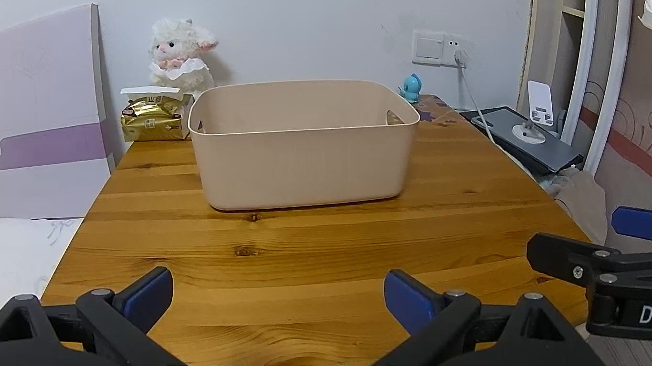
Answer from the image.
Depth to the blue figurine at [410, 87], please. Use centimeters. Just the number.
80.0

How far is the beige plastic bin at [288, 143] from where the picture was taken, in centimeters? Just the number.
39.8

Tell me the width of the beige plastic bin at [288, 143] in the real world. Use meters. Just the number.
0.264

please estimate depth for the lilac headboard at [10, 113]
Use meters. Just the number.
0.728

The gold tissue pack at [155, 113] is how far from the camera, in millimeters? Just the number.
654

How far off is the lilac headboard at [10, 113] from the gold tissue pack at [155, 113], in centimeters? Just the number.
47.9

